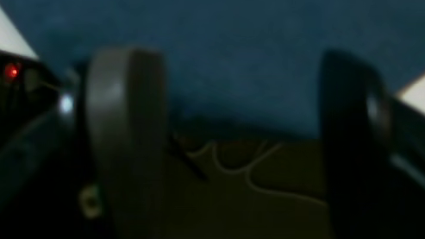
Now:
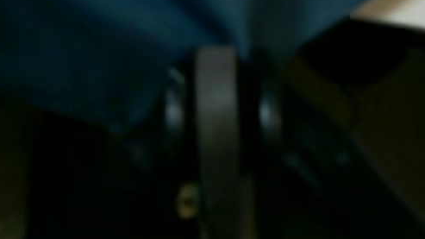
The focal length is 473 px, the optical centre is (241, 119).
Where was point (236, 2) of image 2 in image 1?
moved
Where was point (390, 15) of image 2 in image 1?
out of view
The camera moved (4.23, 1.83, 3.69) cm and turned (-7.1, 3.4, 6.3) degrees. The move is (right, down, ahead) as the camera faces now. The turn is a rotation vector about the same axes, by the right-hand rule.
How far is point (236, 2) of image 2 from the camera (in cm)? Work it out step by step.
Same point in image 1: it moved, so can't triangulate
Depth ≈ 11.5 cm
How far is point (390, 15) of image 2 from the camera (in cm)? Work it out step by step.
Same point in image 1: out of view, so can't triangulate
Depth ≈ 13.8 cm
